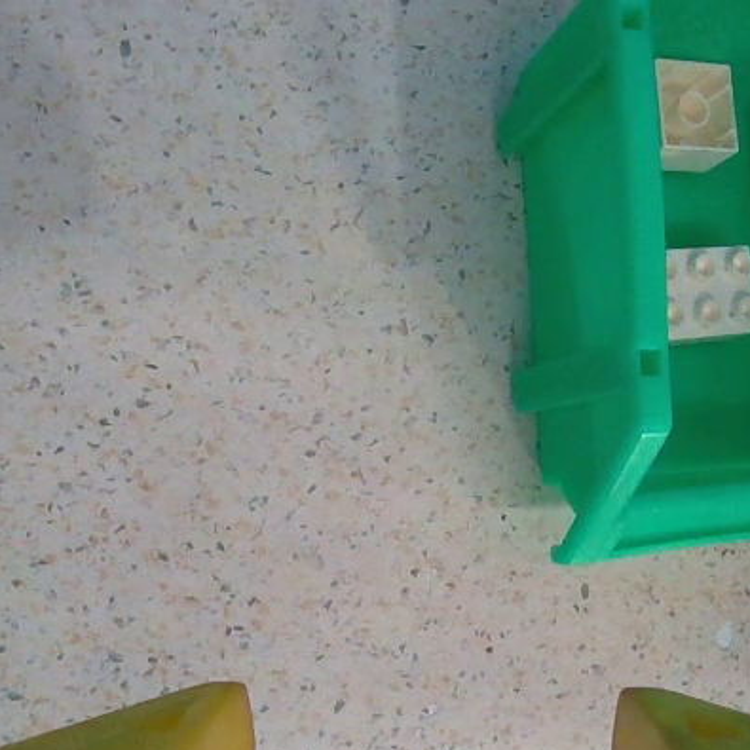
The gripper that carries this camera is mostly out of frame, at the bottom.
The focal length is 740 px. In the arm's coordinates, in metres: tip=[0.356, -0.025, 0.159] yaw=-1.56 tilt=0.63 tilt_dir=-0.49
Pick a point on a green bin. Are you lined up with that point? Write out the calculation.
Green bin: pixel (595, 380)
Spot straight below the gripper: (279, 595)
Gap right in the image ≈ 0.078 m
Gap up in the image ≈ 0.063 m
Image right, in the arm's axes = (cos(yaw), sin(yaw)) = (cos(-1.56), sin(-1.56)) = (0.011, -1.000)
Image up, in the arm's axes = (-sin(yaw), cos(yaw)) = (1.000, 0.011)
Move = gap right × image right + gap up × image up = 0.078 × (0.011, -1.000) + 0.063 × (1.000, 0.011) = (0.064, -0.077) m
Goal = tip + move = (0.356, -0.025) + (0.064, -0.077) = (0.420, -0.102) m
Length of the move = √(0.064² + (-0.077)²) = 0.100 m
Lined up (within 0.02 m)? 0.100 ≥ 0.02, so no
